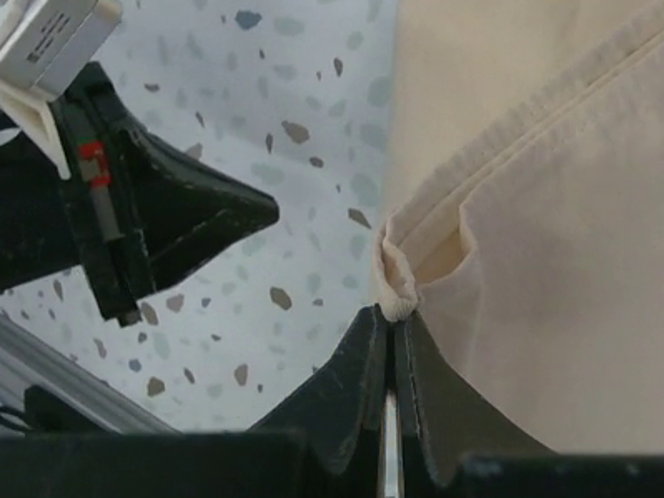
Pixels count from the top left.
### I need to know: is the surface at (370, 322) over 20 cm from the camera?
no

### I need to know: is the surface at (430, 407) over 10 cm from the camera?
no

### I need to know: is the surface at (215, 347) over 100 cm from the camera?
no

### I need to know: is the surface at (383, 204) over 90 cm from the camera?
no

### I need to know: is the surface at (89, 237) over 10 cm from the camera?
yes

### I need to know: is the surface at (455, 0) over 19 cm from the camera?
yes

